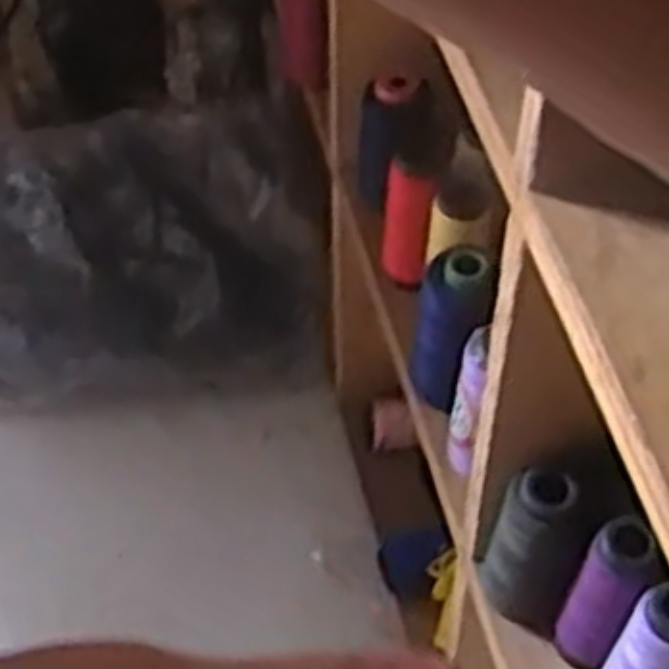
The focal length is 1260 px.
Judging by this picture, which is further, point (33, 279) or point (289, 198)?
point (289, 198)

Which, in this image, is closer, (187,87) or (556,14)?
(556,14)

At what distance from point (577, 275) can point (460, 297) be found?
0.841 feet

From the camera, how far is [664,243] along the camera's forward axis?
0.489 meters

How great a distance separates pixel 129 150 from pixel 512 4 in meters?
0.914

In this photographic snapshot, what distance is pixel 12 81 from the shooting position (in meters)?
1.465

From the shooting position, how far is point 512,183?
0.519 metres

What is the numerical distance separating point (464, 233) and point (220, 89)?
617 millimetres

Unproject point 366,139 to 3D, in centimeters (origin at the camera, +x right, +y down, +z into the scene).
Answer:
(2.2, -13.4, 86.9)

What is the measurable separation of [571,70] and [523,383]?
0.313m

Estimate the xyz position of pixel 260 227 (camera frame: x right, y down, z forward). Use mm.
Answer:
(-73, -106, 1247)

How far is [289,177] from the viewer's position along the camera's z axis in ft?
4.140

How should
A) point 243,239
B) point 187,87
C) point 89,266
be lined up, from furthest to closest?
point 187,87
point 243,239
point 89,266

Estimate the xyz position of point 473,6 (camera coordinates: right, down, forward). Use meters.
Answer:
(0.035, -0.081, 0.313)

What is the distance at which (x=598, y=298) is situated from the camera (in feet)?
1.540

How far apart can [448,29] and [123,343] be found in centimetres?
80.0

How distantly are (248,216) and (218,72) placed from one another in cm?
18.0

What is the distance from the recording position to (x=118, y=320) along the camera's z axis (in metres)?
1.102

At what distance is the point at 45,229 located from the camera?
114.3 centimetres

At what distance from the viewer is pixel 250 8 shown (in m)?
1.258

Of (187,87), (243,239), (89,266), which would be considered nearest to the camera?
(89,266)

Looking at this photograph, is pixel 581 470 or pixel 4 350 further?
pixel 4 350

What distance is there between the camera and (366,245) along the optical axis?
3.022 feet
